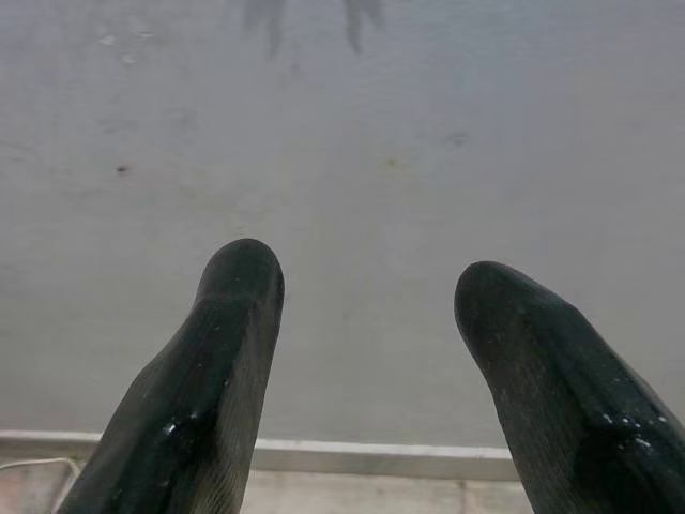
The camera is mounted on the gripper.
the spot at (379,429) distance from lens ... 835 mm
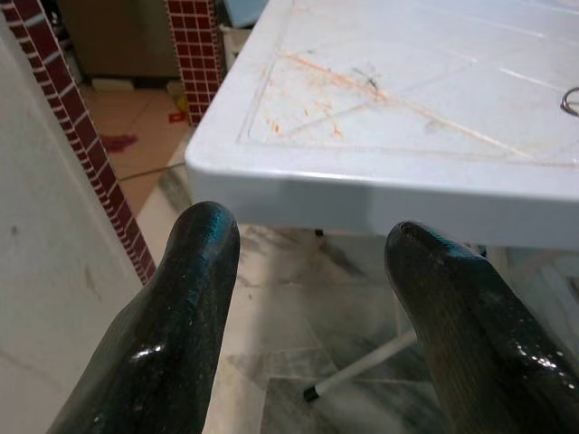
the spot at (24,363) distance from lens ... 572 mm
